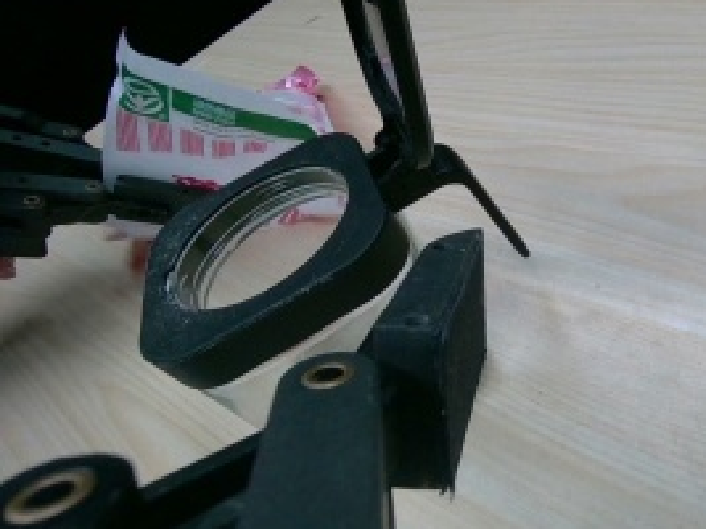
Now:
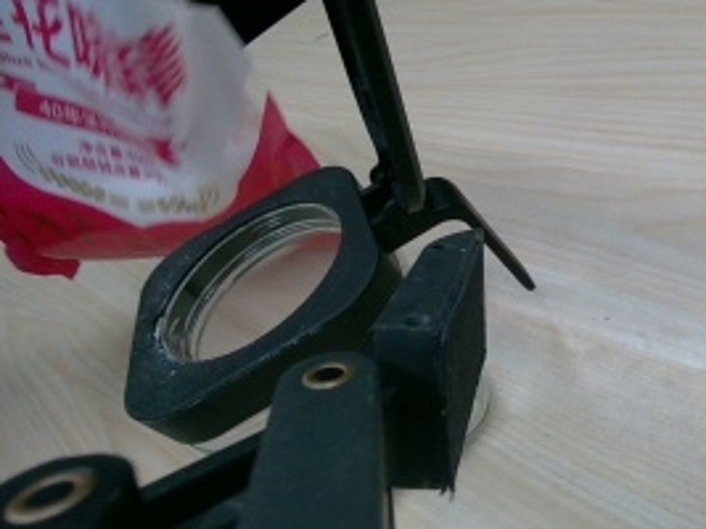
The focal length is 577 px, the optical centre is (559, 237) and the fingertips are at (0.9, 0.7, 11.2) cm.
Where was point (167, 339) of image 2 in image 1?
[178, 292]
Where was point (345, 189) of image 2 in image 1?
[350, 153]
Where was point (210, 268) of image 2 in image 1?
[217, 227]
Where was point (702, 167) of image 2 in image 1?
[688, 146]
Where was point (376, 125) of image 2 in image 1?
[385, 91]
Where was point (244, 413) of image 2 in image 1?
[257, 359]
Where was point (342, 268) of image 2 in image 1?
[351, 224]
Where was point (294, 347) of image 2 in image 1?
[307, 295]
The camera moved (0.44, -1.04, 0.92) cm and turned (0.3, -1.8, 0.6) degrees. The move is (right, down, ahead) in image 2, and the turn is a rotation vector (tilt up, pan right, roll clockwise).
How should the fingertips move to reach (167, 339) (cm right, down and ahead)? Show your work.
Same point in image 1: (178, 292)
Lens distortion: small
Corrected for the turn = (178, 292) rotated by (-0.3, 1.8, -0.6) degrees = (204, 298)
Shift in y = 298 - 339 = -41 px
Pixels from centre = 298 - 237 = 61 px
Depth = (focal length · move down - pixels from centre · move ahead) / shift = (577 · (-1.04) - 61 · 0.92) / (-41) = (-600.08 - 56.12) / (-41) = -656.2 / (-41) = 16.0 cm
Right of the camera = (x - centre x) · depth / focal length = (167 - 559) · 16.0 / 577 = -10.9 cm
Down from the camera = (y - centre y) · depth / focal length = (339 - 237) · 16.0 / 577 = 2.8 cm
From the fingertips = (right, down, depth) - fingertips = (-10.9, 2.8, 16.0) - (0.9, 0.7, 11.2) = (-11.8, 2.1, 4.8) cm
Would closing now pinch that exact spot? no
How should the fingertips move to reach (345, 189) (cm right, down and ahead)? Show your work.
Same point in image 1: (350, 153)
Lens distortion: small
Corrected for the turn = (350, 153) rotated by (-0.3, 1.8, -0.6) degrees = (370, 159)
Shift in y = 159 - 189 = -30 px
Pixels from centre = 159 - 237 = -78 px
Depth = (focal length · move down - pixels from centre · move ahead) / shift = (577 · (-1.04) - (-78) · 0.92) / (-30) = (-600.08 - (-71.76)) / (-30) = -528.32 / (-30) = 17.6 cm
Right of the camera = (x - centre x) · depth / focal length = (345 - 559) · 17.6 / 577 = -6.5 cm
Down from the camera = (y - centre y) · depth / focal length = (189 - 237) · 17.6 / 577 = -1.5 cm
From the fingertips = (right, down, depth) - fingertips = (-6.5, -1.5, 17.6) - (0.9, 0.7, 11.2) = (-7.4, -2.2, 6.4) cm
Would closing now pinch that exact spot? no
